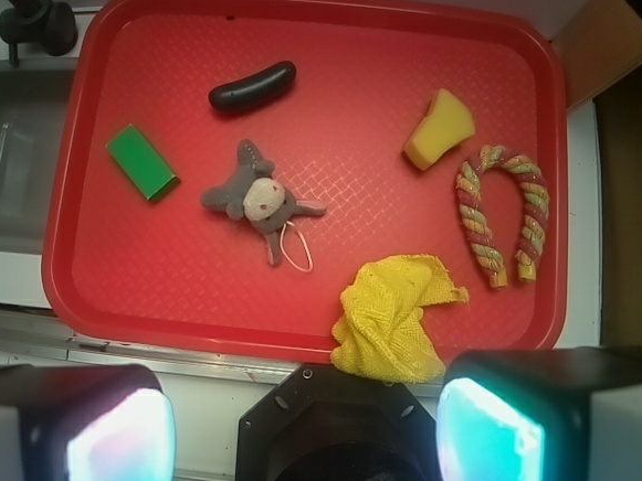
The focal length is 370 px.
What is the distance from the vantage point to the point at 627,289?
0.288 m

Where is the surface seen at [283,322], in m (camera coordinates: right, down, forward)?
(-0.030, 0.065, 0.288)

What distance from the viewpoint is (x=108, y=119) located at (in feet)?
0.988

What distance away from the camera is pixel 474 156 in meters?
0.301

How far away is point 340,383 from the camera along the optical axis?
253mm

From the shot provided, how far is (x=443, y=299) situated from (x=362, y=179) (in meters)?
0.115

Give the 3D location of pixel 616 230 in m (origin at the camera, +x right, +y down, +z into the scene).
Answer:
(0.250, -0.009, 0.304)

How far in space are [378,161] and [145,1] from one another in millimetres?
253

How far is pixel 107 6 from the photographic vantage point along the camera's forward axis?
0.989ft

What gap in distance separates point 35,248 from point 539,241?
419 millimetres

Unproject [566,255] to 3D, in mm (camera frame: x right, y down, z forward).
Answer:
(196, 12, 293)

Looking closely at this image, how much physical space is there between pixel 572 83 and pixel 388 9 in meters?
0.170

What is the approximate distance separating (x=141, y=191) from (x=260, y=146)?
10.3 centimetres

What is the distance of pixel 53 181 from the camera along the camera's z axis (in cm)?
29.9

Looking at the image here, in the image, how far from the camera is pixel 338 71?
31.7 cm

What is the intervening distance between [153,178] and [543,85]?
343 mm

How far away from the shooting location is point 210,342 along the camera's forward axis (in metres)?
0.272

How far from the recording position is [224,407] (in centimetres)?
27.9
